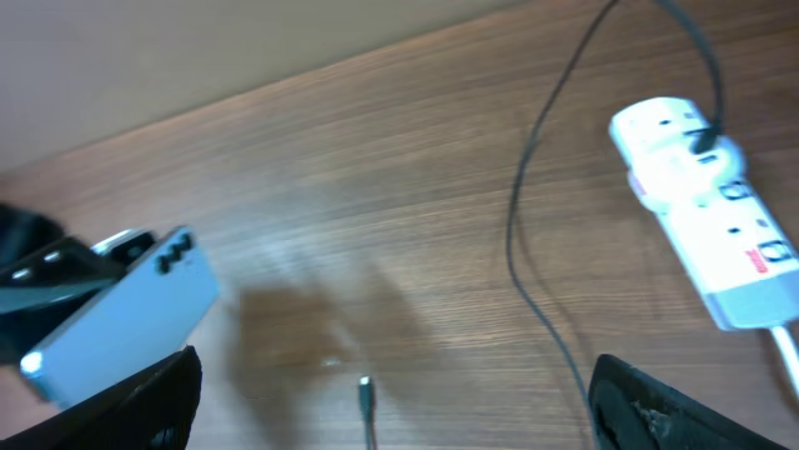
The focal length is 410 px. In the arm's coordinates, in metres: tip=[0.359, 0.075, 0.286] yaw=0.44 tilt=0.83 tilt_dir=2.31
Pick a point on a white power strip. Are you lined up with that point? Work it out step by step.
White power strip: pixel (730, 244)
Spot straight below the gripper: (498, 374)
Offset right in the picture: about 0.187 m
Offset up in the picture: about 0.096 m
Picture right, in the arm's axes = (cos(yaw), sin(yaw)) = (cos(0.44), sin(0.44)) = (0.905, 0.426)
Picture up, in the arm's axes = (-sin(yaw), cos(yaw)) = (-0.426, 0.905)
Move = offset right * picture right + offset up * picture up = 0.187 * (0.905, 0.426) + 0.096 * (-0.426, 0.905) = (0.128, 0.167) m
Target = tip + move = (0.359, 0.075) + (0.128, 0.167) = (0.487, 0.242) m
Length of the move = sqrt(0.128^2 + 0.167^2) = 0.210 m
Lined up (within 0.02 m)? 0.210 >= 0.02, so no
